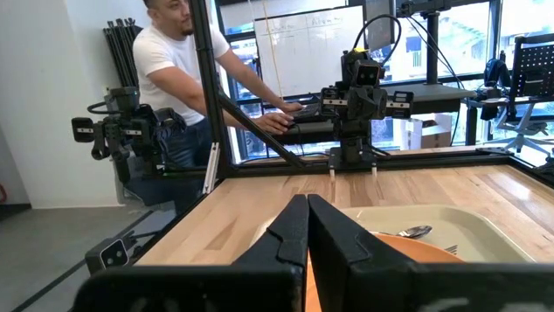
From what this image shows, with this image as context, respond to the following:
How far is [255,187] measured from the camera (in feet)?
2.40

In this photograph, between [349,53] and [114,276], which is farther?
[349,53]

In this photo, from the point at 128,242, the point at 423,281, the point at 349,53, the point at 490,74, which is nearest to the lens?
the point at 423,281

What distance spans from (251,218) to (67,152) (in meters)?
3.11

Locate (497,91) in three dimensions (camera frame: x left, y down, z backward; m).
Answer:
(-1.805, -0.529, -2.270)

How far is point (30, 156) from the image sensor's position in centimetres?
297.8

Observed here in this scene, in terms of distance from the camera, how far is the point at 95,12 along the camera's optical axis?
2615 millimetres

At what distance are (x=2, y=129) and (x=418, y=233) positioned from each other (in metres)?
3.95

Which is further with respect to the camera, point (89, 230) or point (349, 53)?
point (89, 230)

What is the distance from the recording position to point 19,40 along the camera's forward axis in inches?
101.27

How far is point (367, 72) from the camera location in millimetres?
567

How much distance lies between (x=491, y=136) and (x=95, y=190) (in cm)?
438.9

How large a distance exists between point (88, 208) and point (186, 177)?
9.691 feet

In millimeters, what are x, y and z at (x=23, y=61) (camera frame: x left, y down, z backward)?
(2338, -869, -2632)

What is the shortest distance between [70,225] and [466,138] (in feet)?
13.11

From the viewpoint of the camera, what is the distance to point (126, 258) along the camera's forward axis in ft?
1.45

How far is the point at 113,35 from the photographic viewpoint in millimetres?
2669

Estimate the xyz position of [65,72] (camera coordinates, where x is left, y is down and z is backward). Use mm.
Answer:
(1927, -763, -2590)

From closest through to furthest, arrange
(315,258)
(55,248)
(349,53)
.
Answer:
(315,258)
(349,53)
(55,248)

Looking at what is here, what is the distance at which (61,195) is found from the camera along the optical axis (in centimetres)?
307.6

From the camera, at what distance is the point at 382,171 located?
729mm

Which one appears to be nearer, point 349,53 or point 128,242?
point 128,242

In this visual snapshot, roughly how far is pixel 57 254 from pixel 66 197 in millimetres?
1007
